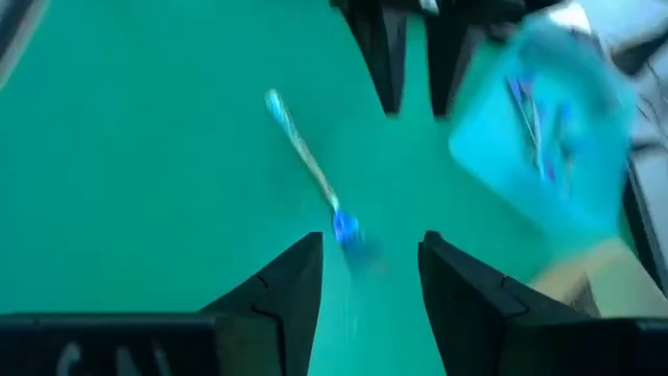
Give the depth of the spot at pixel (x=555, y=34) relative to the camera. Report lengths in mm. The spot at pixel (x=555, y=34) lies at roughly 476 mm from the camera.
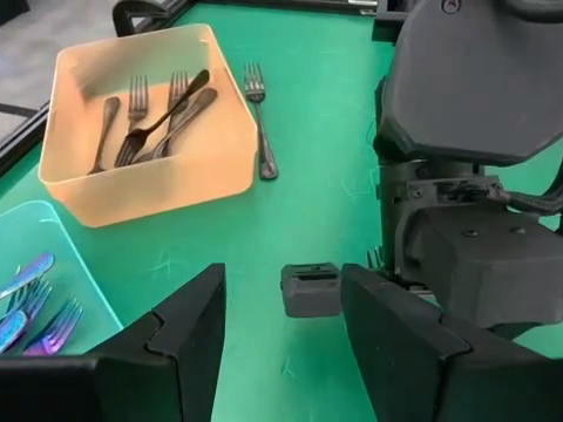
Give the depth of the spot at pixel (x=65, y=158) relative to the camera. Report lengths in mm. The spot at pixel (x=65, y=158) lies at roughly 350 mm from the camera.
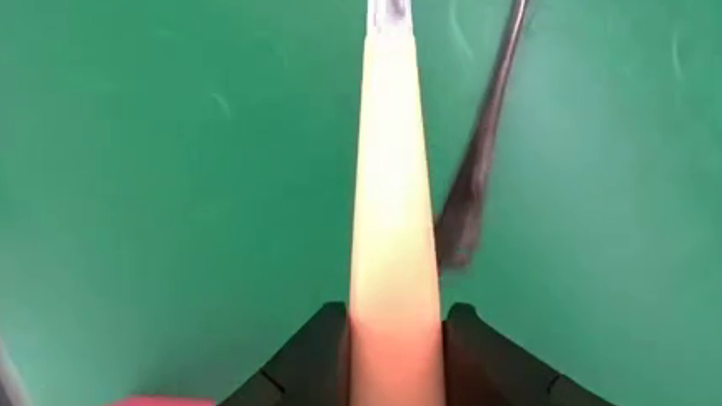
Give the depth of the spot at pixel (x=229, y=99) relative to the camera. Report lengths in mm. The spot at pixel (x=229, y=99) lies at roughly 257 mm from the camera.
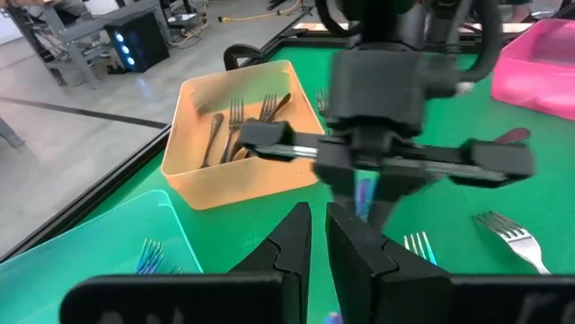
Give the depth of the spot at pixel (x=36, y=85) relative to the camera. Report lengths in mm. The spot at pixel (x=36, y=85) lies at roughly 3184 mm from the camera.
